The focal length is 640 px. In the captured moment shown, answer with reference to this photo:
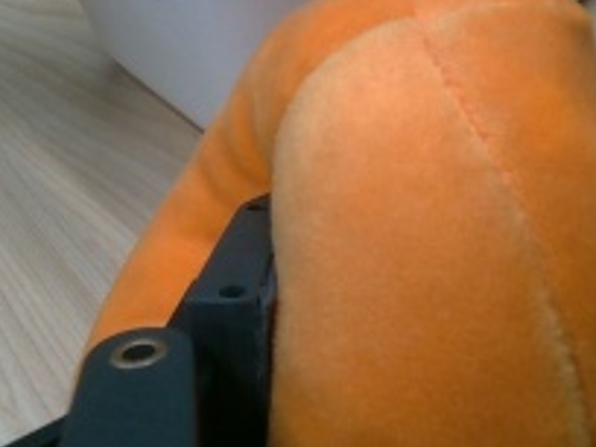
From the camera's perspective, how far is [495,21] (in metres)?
0.07

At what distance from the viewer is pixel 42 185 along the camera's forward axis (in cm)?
27.3

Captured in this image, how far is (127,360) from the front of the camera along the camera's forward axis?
2.85 inches

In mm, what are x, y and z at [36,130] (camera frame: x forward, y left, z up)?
(299, 116, 42)

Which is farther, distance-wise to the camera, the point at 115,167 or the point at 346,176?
the point at 115,167

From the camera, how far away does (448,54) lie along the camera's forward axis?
0.07 metres

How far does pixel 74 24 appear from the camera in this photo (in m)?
0.36

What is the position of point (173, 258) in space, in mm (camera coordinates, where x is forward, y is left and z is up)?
(113, 21, -6)

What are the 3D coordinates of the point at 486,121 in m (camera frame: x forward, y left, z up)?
(0.066, -0.020, 0.011)

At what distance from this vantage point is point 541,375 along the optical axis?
0.207 ft

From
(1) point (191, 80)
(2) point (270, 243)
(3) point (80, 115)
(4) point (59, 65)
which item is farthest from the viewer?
(4) point (59, 65)

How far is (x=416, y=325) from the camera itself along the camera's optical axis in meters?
0.07

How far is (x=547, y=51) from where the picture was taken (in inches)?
2.82

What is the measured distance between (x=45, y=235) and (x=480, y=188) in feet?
0.72

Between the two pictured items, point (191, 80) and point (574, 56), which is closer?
point (574, 56)

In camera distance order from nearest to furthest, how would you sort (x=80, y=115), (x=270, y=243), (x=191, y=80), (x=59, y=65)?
(x=270, y=243) < (x=191, y=80) < (x=80, y=115) < (x=59, y=65)

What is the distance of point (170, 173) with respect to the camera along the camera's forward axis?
0.874ft

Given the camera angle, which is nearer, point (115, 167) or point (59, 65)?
point (115, 167)

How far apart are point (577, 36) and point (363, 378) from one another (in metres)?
0.05

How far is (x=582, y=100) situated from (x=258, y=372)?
0.05 meters

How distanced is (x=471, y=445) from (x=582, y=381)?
0.01 metres
